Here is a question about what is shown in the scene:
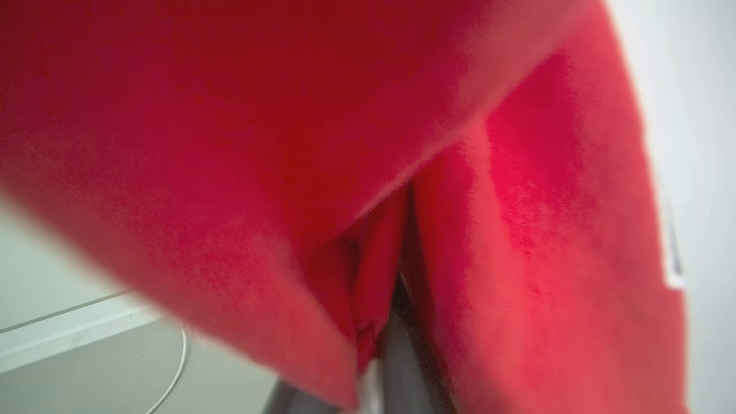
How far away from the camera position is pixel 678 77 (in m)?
0.378

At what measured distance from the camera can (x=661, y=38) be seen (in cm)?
37.9

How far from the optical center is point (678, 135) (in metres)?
0.398
